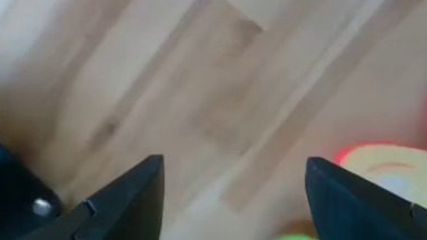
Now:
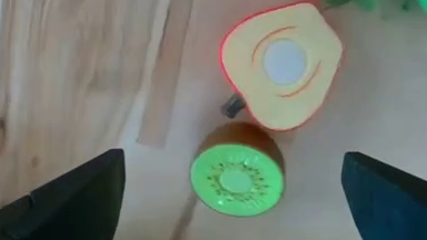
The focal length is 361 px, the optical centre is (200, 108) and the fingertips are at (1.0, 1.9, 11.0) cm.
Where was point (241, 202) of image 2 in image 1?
out of view
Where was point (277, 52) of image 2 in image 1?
[385, 180]
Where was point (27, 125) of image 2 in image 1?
[134, 136]
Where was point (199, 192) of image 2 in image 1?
out of view
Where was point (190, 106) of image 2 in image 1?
[278, 190]
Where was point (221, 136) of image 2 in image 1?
[306, 229]
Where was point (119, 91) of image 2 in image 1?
[226, 148]
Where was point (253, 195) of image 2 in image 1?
out of view
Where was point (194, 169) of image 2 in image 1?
out of view
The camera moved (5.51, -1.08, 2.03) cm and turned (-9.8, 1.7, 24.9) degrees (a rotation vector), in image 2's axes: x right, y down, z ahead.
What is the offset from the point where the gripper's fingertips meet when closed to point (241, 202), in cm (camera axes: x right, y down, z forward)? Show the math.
Same point in image 1: out of view, so can't triangulate
Depth by eye ≈ 18.6 cm
Right of the camera = (x - centre x) · depth / focal length = (241 - 200) · 18.6 / 361 = 2.1 cm
Down from the camera = (y - centre y) · depth / focal length = (202 - 108) · 18.6 / 361 = 4.8 cm
Offset = (right, down, depth) - fingertips = (2.1, 4.8, 18.6) - (1.0, 1.9, 11.0) = (1.1, 2.9, 7.6) cm
Would the fingertips close on that exact spot? no
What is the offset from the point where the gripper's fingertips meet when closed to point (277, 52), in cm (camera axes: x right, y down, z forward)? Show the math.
Same point in image 1: (385, 180)
Lens distortion: small
With the camera's turn undone = (385, 180) rotated by (9.8, -1.7, -24.9) degrees = (372, 38)
Shift in x = 372 - 277 = 95 px
Pixels from centre = 372 - 200 = 172 px
Depth = (focal length · move right - pixels from centre · move ahead) / shift = (361 · 5.51 - 172 · 2.03) / 95 = (1989.11 - 349.16) / 95 = 1639.95 / 95 = 17.3 cm
Right of the camera = (x - centre x) · depth / focal length = (277 - 200) · 17.3 / 361 = 3.7 cm
Down from the camera = (y - centre y) · depth / focal length = (52 - 108) · 17.3 / 361 = -2.7 cm
Offset = (right, down, depth) - fingertips = (3.7, -2.7, 17.3) - (1.0, 1.9, 11.0) = (2.7, -4.6, 6.3) cm
Would the fingertips close on that exact spot? no
